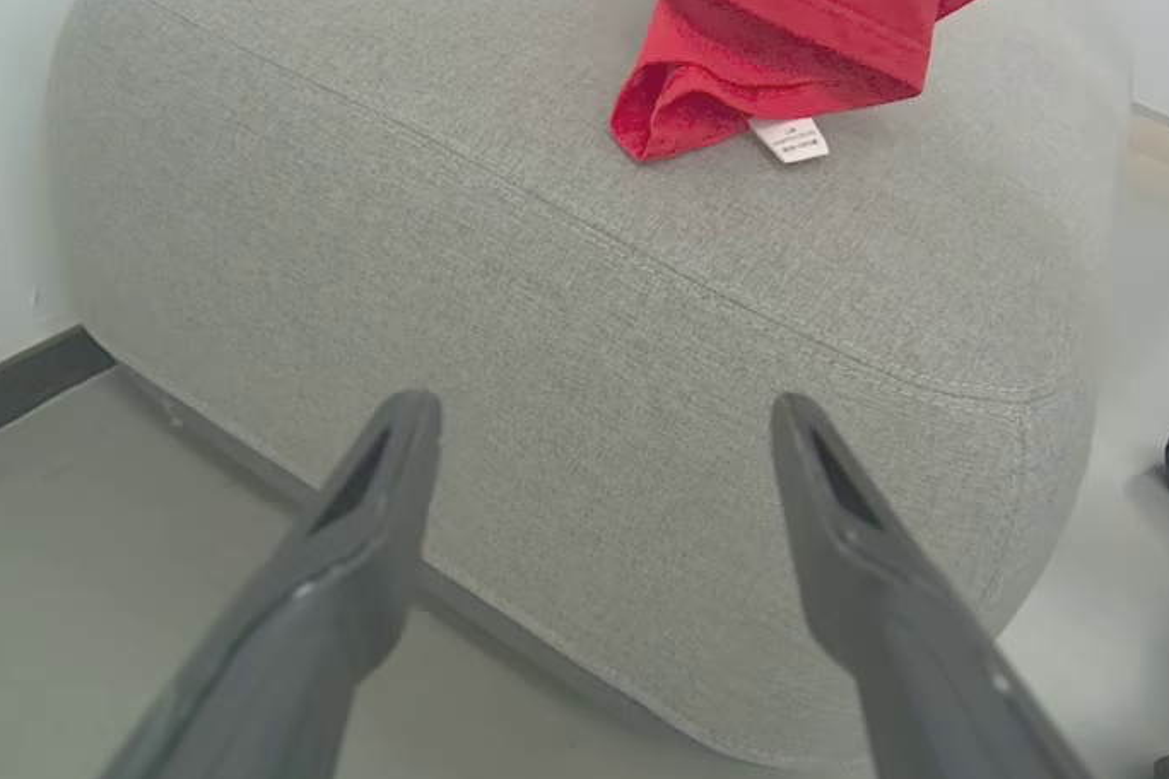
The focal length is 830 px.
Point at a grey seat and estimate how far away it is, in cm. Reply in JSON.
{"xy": [593, 248], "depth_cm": 33.5}
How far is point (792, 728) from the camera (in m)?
0.399
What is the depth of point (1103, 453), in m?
0.835
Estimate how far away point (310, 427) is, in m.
0.439
